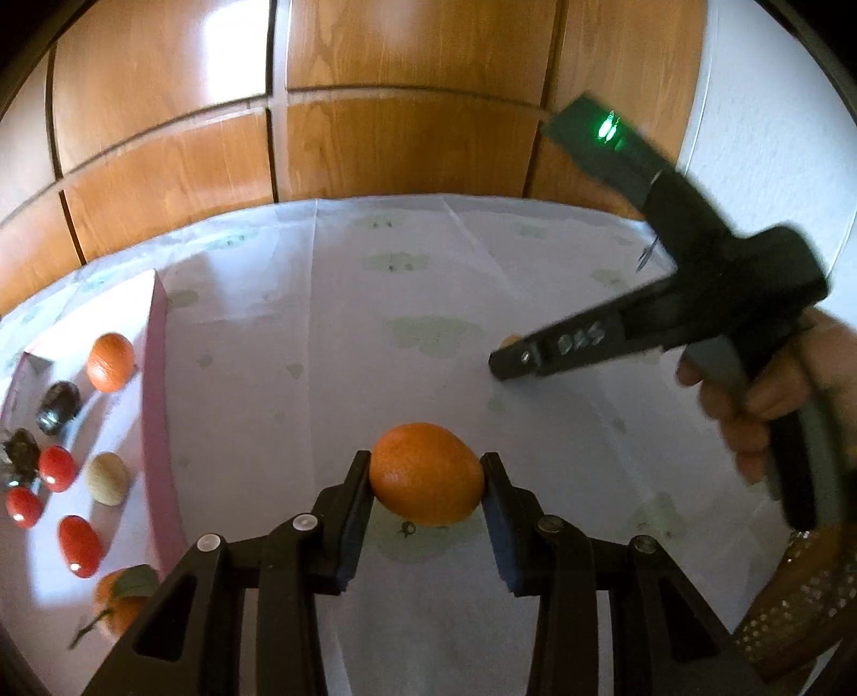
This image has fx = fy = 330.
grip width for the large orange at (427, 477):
3.8 centimetres
